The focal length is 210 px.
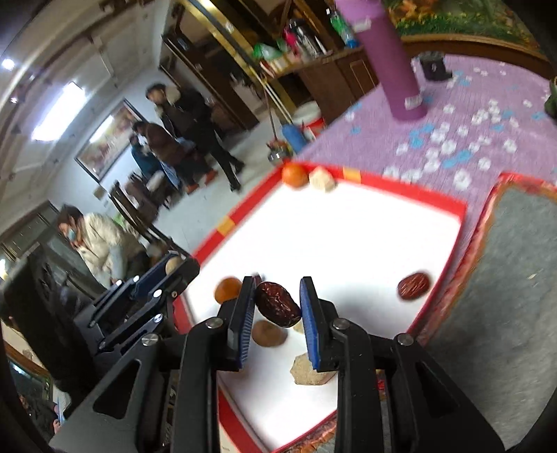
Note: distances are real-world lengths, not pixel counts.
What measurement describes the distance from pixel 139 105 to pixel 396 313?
17.867 ft

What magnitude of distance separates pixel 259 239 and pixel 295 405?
19.5 cm

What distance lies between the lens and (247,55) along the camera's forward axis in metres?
1.527

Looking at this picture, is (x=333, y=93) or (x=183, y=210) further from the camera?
(x=183, y=210)

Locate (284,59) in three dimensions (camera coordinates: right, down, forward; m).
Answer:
(0.080, -1.480, 1.434)

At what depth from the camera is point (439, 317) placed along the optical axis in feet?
0.357

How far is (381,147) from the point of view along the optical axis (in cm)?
25.6

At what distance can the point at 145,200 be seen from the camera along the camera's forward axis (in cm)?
333.0

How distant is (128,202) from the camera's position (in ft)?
3.614

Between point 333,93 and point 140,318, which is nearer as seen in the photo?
point 140,318

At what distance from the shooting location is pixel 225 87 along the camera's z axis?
3.009m

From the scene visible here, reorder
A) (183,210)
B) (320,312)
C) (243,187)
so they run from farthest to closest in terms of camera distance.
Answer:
1. (183,210)
2. (243,187)
3. (320,312)

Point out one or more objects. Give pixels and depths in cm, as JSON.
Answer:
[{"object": "wrinkled dark red date", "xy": [277, 308], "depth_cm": 10.6}]

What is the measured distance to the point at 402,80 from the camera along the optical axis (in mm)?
207

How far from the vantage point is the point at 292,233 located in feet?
0.807

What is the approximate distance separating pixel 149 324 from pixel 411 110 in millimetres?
389

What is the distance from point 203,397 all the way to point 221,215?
83.75 inches

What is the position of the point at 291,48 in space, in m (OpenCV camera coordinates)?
(0.137, -1.612, 1.398)
